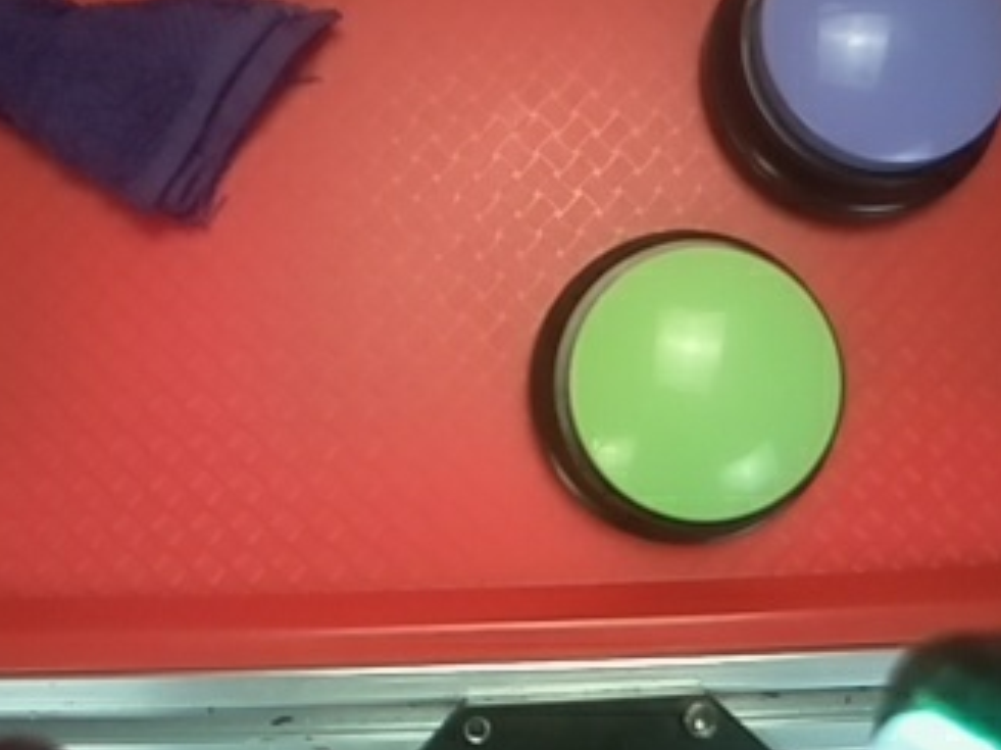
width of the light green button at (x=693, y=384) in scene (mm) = 71
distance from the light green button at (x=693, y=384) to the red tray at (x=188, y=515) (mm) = 145
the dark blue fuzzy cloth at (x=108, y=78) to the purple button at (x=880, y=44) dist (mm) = 211
